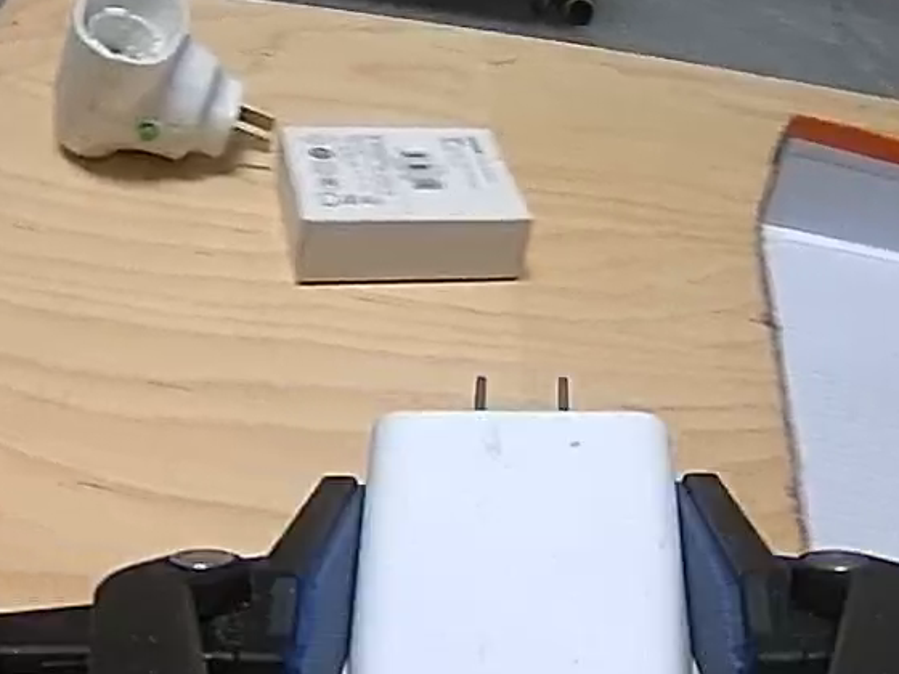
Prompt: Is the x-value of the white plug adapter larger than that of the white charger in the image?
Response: no

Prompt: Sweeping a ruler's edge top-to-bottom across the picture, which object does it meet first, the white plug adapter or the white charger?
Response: the white plug adapter

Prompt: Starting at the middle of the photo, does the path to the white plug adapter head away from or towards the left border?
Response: towards

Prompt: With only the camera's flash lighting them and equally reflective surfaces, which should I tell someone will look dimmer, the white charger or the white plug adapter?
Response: the white plug adapter

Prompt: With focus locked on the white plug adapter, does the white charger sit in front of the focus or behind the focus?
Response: in front of the focus

